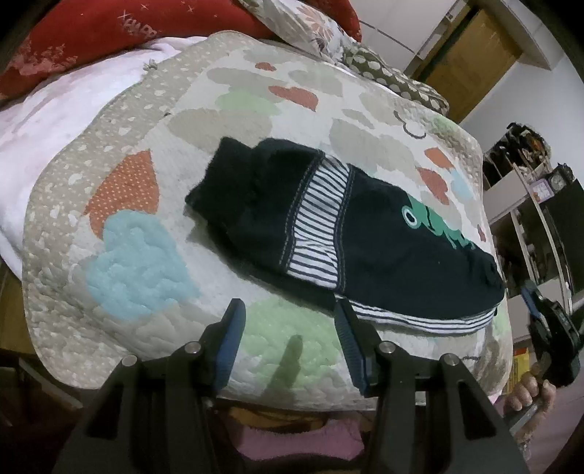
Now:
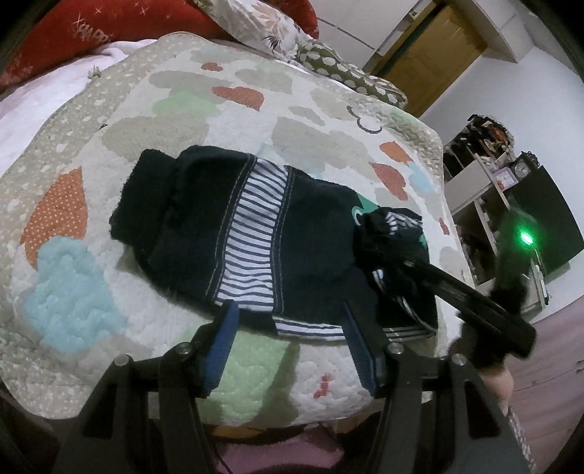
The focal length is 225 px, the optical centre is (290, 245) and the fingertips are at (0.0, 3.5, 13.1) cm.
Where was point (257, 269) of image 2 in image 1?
[322, 251]
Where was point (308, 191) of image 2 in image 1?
[366, 188]
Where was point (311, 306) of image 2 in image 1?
[366, 290]
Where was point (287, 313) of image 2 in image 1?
[347, 292]
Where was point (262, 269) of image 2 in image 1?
[326, 251]
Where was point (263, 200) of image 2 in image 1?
[328, 191]
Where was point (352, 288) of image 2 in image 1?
[400, 279]
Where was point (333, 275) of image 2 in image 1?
[385, 265]
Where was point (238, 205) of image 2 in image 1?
[306, 193]
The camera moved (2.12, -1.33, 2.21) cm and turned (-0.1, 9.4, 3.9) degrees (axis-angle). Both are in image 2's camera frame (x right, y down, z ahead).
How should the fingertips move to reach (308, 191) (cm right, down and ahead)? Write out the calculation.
Same point in image 1: (366, 188)
Lens distortion: too large to triangulate
Depth ≈ 21.2 cm
Right of the camera ≈ 1.8 cm
Down from the camera ≈ -5.2 cm
From the fingertips = (right, down, depth) − fingertips = (1.8, -5.2, 21.2) − (0.0, 3.5, 13.1) = (1.8, -8.7, 8.1) cm
If I closed now, would that point be between the fingertips? no
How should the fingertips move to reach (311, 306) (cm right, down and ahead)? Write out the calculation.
Same point in image 1: (366, 290)
Lens distortion: small
With the camera's turn undone = (366, 290) rotated by (0.1, -9.4, -3.9) degrees = (329, 284)
Parallax in y = 284 − 306 = -22 px
Pixels from centre = 284 − 245 = 39 px
Depth = (focal length × move down − pixels from centre × move ahead) ÷ parallax = (225 × (-1.33) − 39 × 2.21) ÷ (-22) = (-299.25 − 86.19) ÷ (-22) = -385.44 ÷ (-22) = 17.5 cm
Right of the camera ≈ 1.7 cm
Down from the camera ≈ 4.9 cm
From the fingertips = (right, down, depth) − fingertips = (1.7, 4.9, 17.5) − (0.0, 3.5, 13.1) = (1.7, 1.4, 4.4) cm
If I closed now, would that point be between the fingertips? no
